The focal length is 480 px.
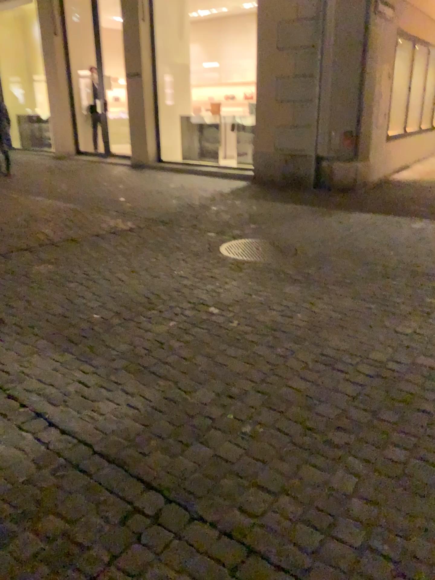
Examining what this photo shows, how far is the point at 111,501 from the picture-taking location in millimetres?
1659

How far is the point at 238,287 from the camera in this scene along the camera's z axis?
11.7ft

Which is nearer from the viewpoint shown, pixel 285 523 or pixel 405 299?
pixel 285 523

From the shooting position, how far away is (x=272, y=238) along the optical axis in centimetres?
491

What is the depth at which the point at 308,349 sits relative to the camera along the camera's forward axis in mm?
2639

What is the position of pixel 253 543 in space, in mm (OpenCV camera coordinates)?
(116, 813, 1509)

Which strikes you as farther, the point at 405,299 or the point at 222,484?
the point at 405,299

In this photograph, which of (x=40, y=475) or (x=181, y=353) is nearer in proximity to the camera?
(x=40, y=475)

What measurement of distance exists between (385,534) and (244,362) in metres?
1.12

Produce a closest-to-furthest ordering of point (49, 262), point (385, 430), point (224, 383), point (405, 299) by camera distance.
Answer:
point (385, 430), point (224, 383), point (405, 299), point (49, 262)

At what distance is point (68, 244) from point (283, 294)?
7.38ft

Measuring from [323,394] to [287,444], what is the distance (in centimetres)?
40

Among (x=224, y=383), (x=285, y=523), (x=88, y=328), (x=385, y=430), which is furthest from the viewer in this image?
(x=88, y=328)

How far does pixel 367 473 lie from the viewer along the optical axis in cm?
177

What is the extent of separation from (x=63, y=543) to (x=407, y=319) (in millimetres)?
2330

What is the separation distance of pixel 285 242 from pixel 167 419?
2.98 meters

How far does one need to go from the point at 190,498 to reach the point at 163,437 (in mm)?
346

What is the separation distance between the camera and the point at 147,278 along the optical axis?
3.75 meters

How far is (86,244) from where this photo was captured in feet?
15.1

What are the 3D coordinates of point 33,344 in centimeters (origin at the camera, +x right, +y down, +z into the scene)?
(-103, 34, 273)

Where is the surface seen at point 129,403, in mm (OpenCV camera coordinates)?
(-397, 543, 2191)

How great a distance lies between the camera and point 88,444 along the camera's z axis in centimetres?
193

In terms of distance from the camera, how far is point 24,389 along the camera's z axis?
231 centimetres
